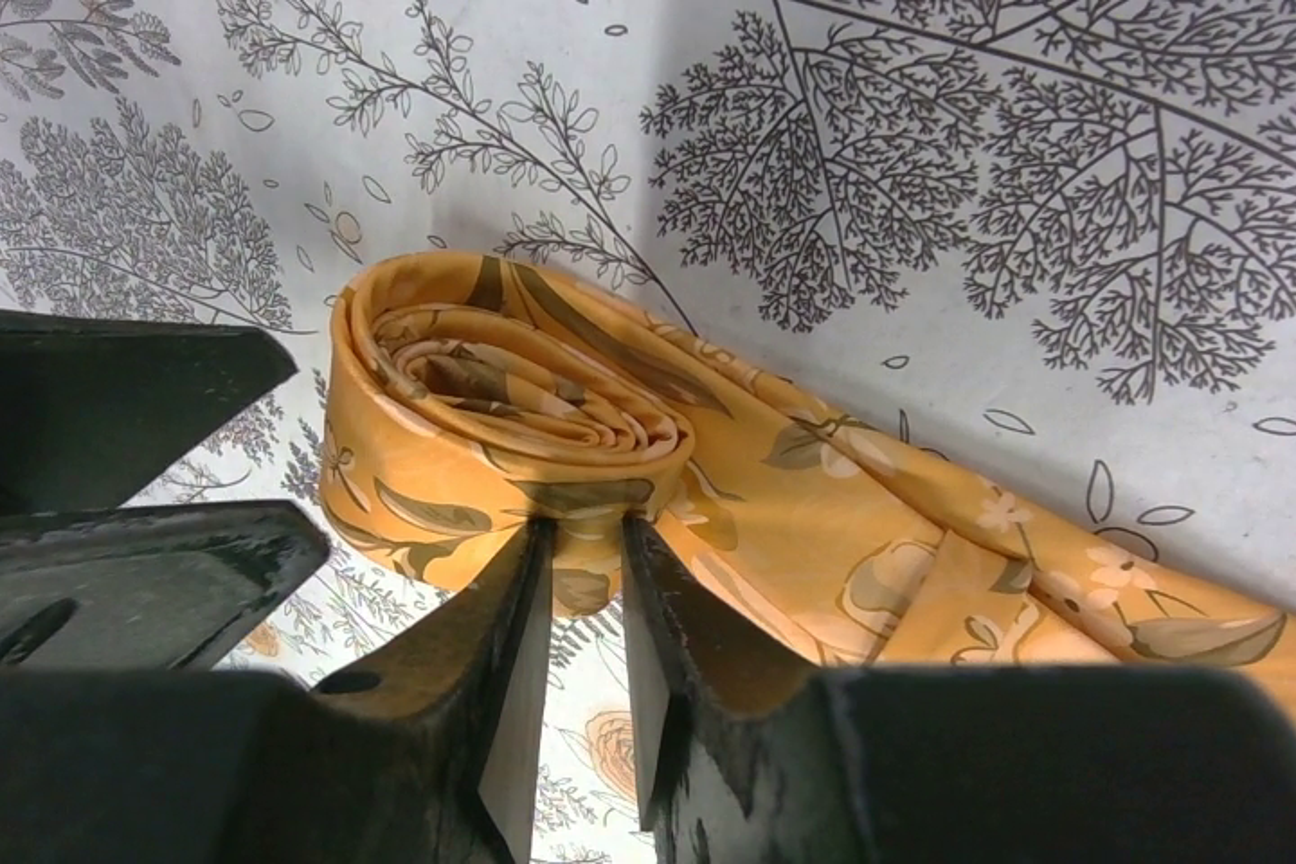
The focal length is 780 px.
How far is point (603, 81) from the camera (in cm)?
13.0
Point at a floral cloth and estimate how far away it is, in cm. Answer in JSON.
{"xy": [533, 404], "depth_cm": 14.3}
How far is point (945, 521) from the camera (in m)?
0.129
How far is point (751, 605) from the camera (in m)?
0.155
